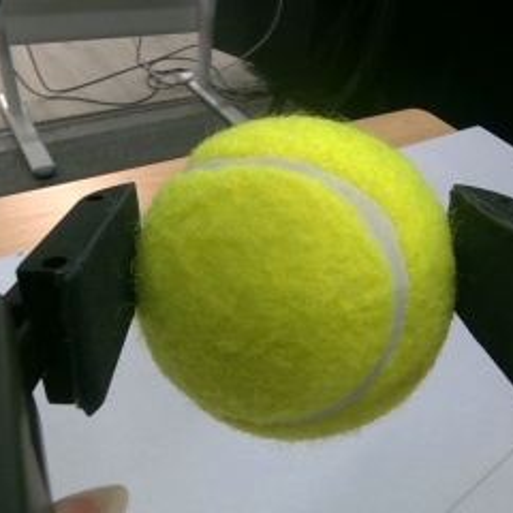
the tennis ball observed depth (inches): 3.3
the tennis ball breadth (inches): 2.6
